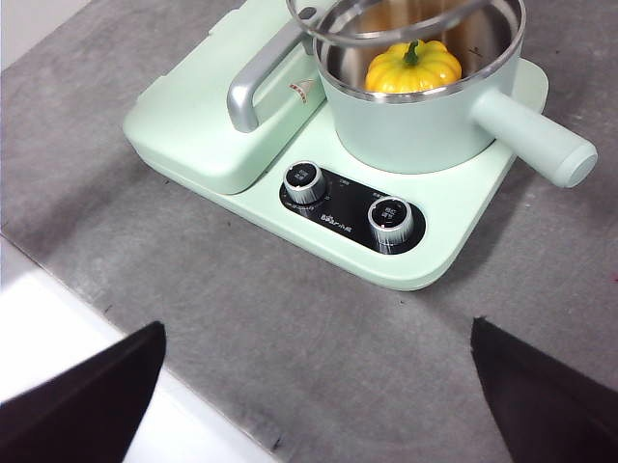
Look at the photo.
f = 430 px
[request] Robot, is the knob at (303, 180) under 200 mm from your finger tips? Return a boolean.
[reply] False
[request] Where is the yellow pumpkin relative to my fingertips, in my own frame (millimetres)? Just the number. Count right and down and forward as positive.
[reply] [82, -68, 275]
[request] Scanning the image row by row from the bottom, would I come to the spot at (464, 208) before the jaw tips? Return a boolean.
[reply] False
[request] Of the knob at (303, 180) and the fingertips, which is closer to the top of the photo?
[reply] The knob at (303, 180)
